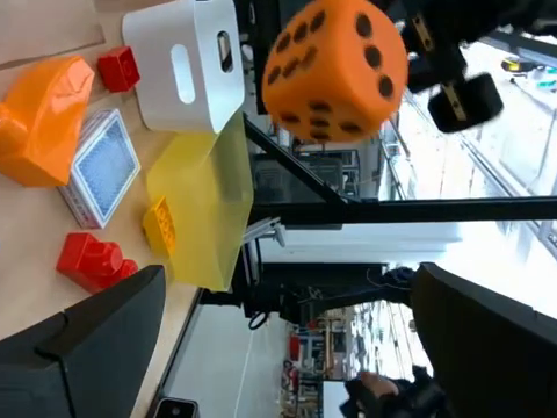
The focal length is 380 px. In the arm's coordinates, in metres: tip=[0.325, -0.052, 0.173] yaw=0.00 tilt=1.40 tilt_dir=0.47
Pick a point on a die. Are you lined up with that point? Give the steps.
Die: at (338, 64)
Going straight down, the gripper lands: left of the image
Gap right in the image ≈ 0.117 m
Gap up in the image ≈ 0.126 m
Image right, in the arm's axes = (cos(yaw), sin(yaw)) = (cos(0.00), sin(0.00)) = (1.000, 0.000)
Image up, in the arm's axes = (-sin(yaw), cos(yaw)) = (0.000, 1.000)
Move = gap right × image right + gap up × image up = 0.117 × (1.000, 0.000) + 0.126 × (0.000, 1.000) = (0.117, 0.126) m
Goal = tip + move = (0.325, -0.052) + (0.117, 0.126) = (0.442, 0.074) m
Length of the move = √(0.117² + 0.126²) = 0.172 m
Lined up (within 0.02 m)? 0.172 ≥ 0.02, so no
